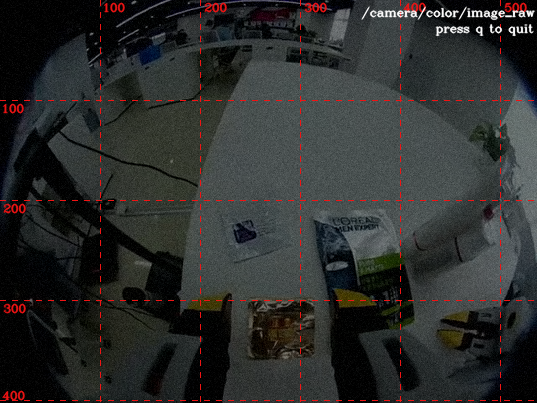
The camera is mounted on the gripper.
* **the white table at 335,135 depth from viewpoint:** 29.3 centimeters
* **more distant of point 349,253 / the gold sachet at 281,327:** point 349,253
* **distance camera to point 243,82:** 41.0 centimeters
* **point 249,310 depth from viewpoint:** 14.6 centimeters
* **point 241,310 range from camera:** 14.5 centimeters
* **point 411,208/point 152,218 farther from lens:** point 152,218
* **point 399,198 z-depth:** 23.1 centimeters
